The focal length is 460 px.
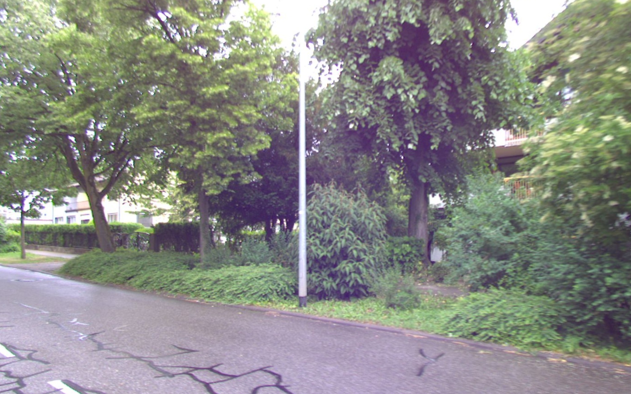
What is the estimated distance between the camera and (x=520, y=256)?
754cm

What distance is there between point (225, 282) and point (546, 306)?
7.39 meters

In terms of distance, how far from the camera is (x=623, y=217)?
18.9 feet

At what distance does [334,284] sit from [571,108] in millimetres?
5783

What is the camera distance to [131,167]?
20.9 metres

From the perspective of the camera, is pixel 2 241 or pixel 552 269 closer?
pixel 552 269

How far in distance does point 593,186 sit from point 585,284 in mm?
1327

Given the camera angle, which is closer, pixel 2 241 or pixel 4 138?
pixel 4 138

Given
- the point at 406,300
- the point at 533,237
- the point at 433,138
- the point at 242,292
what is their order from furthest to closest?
the point at 433,138 → the point at 242,292 → the point at 406,300 → the point at 533,237

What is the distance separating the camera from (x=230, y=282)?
1129 cm

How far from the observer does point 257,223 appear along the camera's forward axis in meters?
21.6

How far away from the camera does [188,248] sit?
845 inches

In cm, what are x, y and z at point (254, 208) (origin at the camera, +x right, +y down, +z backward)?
(-239, 44, -1835)

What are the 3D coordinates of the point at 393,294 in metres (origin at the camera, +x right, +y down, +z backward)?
(1.63, 1.97, -9.35)

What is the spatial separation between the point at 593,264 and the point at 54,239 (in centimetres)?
3516

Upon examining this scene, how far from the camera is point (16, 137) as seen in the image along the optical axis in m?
18.1

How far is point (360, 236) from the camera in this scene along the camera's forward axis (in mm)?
10805

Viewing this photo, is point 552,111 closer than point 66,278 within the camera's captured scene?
Yes

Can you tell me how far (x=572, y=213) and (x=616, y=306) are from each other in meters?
1.37

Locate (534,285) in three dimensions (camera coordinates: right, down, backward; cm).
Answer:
(351, 138, -714)

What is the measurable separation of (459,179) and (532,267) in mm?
6467

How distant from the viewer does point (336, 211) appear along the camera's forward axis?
11.1 m

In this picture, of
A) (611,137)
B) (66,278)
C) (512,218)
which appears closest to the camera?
(611,137)
